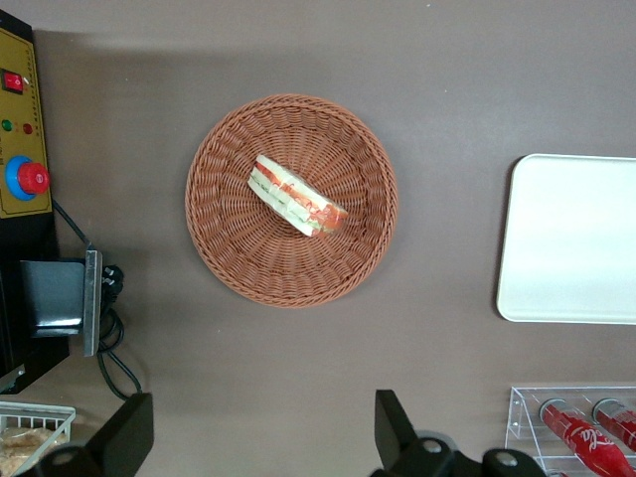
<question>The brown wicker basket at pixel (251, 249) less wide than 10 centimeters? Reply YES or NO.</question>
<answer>NO</answer>
